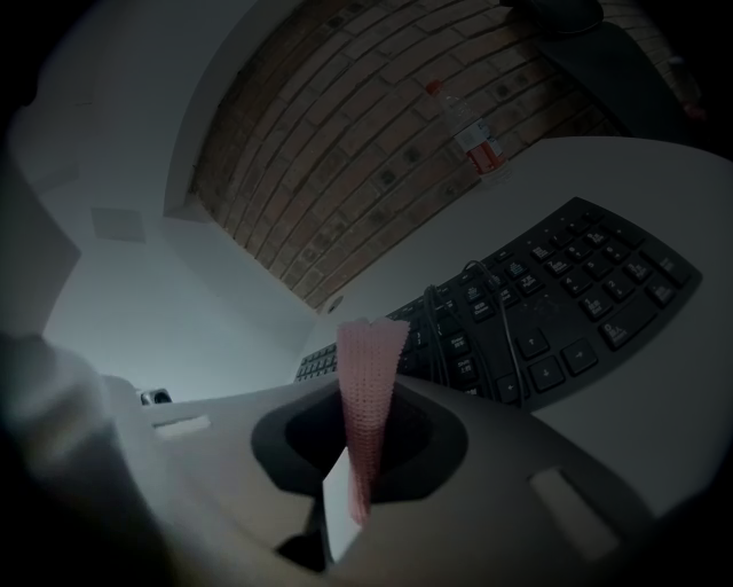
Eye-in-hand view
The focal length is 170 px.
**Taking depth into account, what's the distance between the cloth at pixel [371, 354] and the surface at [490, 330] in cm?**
8.4 cm

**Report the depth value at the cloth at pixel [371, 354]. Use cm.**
7.3 cm

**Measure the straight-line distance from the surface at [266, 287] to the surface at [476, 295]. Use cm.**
64.1 cm

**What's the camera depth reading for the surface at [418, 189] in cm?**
38.0 cm

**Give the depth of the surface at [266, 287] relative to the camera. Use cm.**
57.8 cm

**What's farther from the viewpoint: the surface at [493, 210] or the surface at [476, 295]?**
the surface at [493, 210]

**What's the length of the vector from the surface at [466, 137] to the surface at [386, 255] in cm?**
32.5 cm

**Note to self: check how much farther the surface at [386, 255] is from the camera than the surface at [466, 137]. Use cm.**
25.1 cm

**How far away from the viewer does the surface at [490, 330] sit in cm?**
9.9 cm

